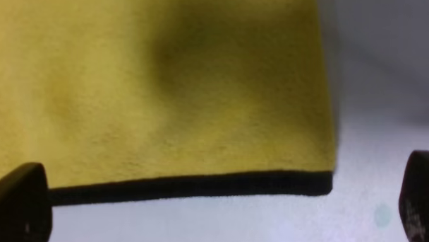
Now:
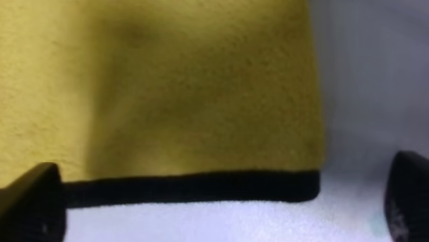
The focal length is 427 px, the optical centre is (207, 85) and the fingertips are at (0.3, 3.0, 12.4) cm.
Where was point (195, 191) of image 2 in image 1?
[234, 187]
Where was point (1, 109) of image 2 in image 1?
[81, 122]
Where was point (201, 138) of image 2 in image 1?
[235, 140]
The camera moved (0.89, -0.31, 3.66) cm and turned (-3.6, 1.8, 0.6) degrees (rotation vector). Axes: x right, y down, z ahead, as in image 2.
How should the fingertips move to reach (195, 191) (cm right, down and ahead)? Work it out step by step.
In image 1: (234, 187)
Lens distortion: small
Corrected for the turn = (234, 187) rotated by (3.6, -1.8, -0.6) degrees = (221, 159)
Shift in y = 159 − 191 = -32 px
Pixels from centre = 159 − 85 = 74 px
Depth = (focal length × move down − pixels from centre × move ahead) ÷ shift = (427 × (-0.31) − 74 × 3.66) ÷ (-32) = (-132.37 − 270.84) ÷ (-32) = -403.21 ÷ (-32) = 12.6 cm
Right of the camera = (x − centre x) × depth ÷ focal length = (195 − 207) × 12.6 ÷ 427 = -0.4 cm
Down from the camera = (y − centre y) × depth ÷ focal length = (191 − 85) × 12.6 ÷ 427 = 3.1 cm
Offset = (right, down, depth) − fingertips = (-0.4, 3.1, 12.6) − (0.3, 3.0, 12.4) = (-0.7, 0.1, 0.2) cm
If I closed now, would that point be between the fingertips? yes
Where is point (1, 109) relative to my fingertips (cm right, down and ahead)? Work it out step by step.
In image 1: (81, 122)
Lens distortion: small
Corrected for the turn = (81, 122) rotated by (3.6, -1.8, -0.6) degrees = (67, 97)
Shift in x = 67 − 1 = 66 px
Pixels from centre = 67 − 207 = -140 px
Depth = (focal length × move right − pixels from centre × move ahead) ÷ shift = (427 × 0.89 − (-140) × 3.66) ÷ 66 = (380.03 − (-512.4)) ÷ 66 = 892.43 ÷ 66 = 13.5 cm
Right of the camera = (x − centre x) × depth ÷ focal length = (1 − 207) × 13.5 ÷ 427 = -6.5 cm
Down from the camera = (y − centre y) × depth ÷ focal length = (109 − 85) × 13.5 ÷ 427 = 0.8 cm
Offset = (right, down, depth) − fingertips = (-6.5, 0.8, 13.5) − (0.3, 3.0, 12.4) = (-6.8, -2.2, 1.1) cm
If I closed now, would that point be between the fingertips? no
